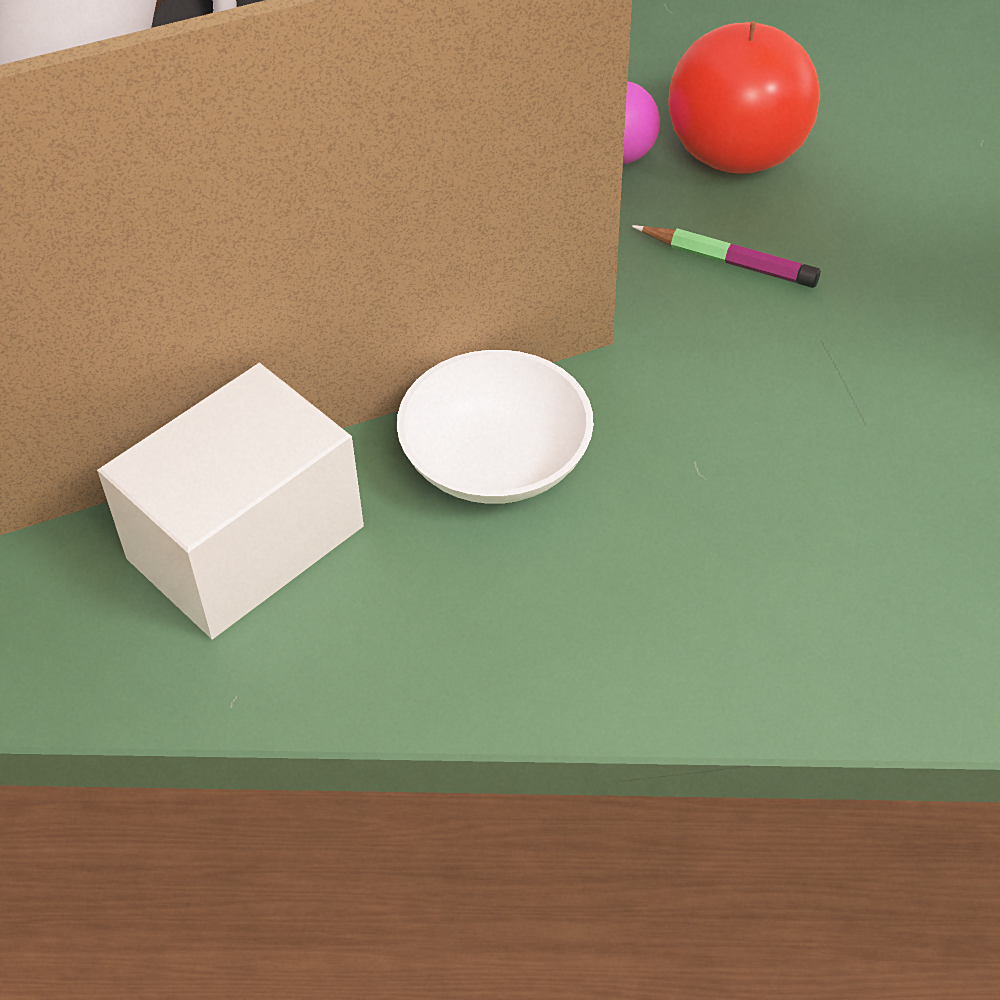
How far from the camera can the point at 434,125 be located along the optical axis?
0.62m

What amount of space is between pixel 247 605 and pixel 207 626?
20 millimetres

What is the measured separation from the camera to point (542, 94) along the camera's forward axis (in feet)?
2.05

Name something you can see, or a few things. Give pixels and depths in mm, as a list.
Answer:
- bowl (495, 425): 717 mm
- pencil (736, 255): 780 mm

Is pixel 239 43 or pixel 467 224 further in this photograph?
pixel 467 224

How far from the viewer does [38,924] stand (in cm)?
148.5

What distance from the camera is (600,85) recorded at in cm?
63.4

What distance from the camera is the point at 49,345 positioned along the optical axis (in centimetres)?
62.1

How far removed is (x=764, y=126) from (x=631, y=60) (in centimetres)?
14.1

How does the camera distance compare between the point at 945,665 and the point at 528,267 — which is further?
the point at 528,267

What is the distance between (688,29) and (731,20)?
0.03 metres

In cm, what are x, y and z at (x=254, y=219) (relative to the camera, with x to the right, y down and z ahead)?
(-9.5, -10.9, 61.5)

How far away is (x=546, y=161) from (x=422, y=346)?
0.338 feet

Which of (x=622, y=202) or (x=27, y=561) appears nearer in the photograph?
(x=27, y=561)

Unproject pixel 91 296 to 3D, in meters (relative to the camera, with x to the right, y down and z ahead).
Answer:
(-0.158, -0.079, 0.611)

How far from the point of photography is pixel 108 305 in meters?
0.62

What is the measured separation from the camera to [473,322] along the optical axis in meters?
0.71

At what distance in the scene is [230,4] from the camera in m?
0.67
